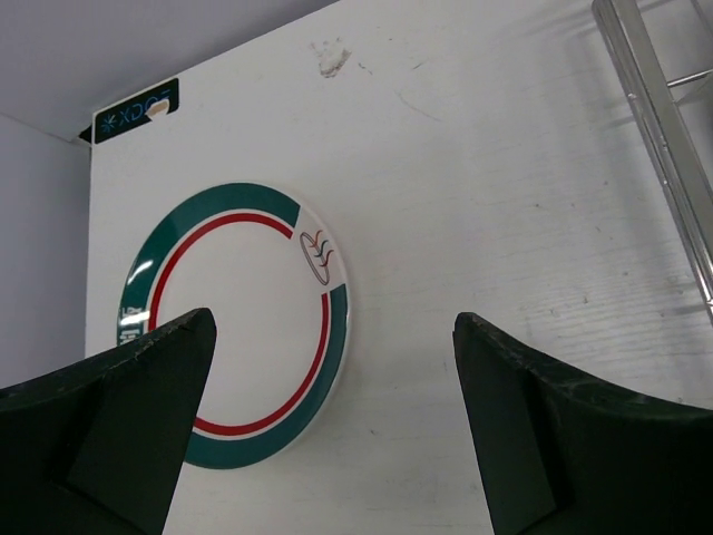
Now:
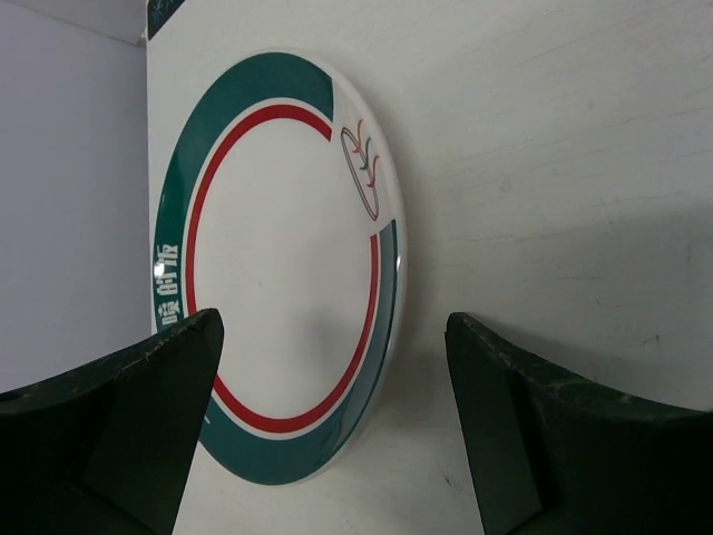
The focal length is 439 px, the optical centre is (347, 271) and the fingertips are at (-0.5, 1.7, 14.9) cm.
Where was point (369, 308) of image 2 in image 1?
[322, 339]
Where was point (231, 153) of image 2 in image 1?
[199, 241]
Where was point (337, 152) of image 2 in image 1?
[295, 245]
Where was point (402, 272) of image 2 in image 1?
[350, 314]
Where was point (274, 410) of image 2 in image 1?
[237, 420]
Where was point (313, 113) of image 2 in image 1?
[277, 220]
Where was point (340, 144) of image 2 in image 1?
[298, 241]
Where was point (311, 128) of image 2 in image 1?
[273, 229]
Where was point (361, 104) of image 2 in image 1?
[318, 220]
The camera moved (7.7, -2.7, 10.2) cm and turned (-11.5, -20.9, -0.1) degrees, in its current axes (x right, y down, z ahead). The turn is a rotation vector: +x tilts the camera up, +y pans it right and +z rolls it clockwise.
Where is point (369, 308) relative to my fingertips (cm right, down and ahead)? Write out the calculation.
Match in image 1: (322, 339)
Lens distortion: small
With the camera's turn undone = (322, 339) rotated by (11.5, 20.9, 0.1) degrees = (486, 251)
Disparity in x = 486 - 369 = 117 px
Pixels from centre = 486 - 347 = 139 px
Depth = (focal length · move right - pixels from centre · move ahead) / disparity = (439 · 7.7 - 139 · 10.2) / 117 = (3380.3 - 1417.8) / 117 = 1962.5 / 117 = 16.8 cm
Right of the camera = (x - centre x) · depth / focal length = (369 - 347) · 16.8 / 439 = 0.8 cm
Down from the camera = (y - centre y) · depth / focal length = (308 - 271) · 16.8 / 439 = 1.4 cm
From the fingertips = (right, down, depth) - fingertips = (0.8, 1.4, 16.8) - (-0.5, 1.7, 14.9) = (1.3, -0.3, 1.9) cm
Between the fingers? maybe
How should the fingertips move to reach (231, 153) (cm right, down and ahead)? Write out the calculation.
Match in image 1: (199, 241)
Lens distortion: small
With the camera's turn undone = (199, 241) rotated by (11.5, 20.9, 0.1) degrees = (363, 153)
Disparity in x = 363 - 231 = 132 px
Pixels from centre = 363 - 347 = 16 px
Depth = (focal length · move right - pixels from centre · move ahead) / disparity = (439 · 7.7 - 16 · 10.2) / 132 = (3380.3 - 163.2) / 132 = 3217.1 / 132 = 24.4 cm
Right of the camera = (x - centre x) · depth / focal length = (231 - 347) · 24.4 / 439 = -6.4 cm
Down from the camera = (y - centre y) · depth / focal length = (153 - 271) · 24.4 / 439 = -6.6 cm
From the fingertips = (right, down, depth) - fingertips = (-6.4, -6.6, 24.4) - (-0.5, 1.7, 14.9) = (-5.9, -8.3, 9.5) cm
Between the fingers? no
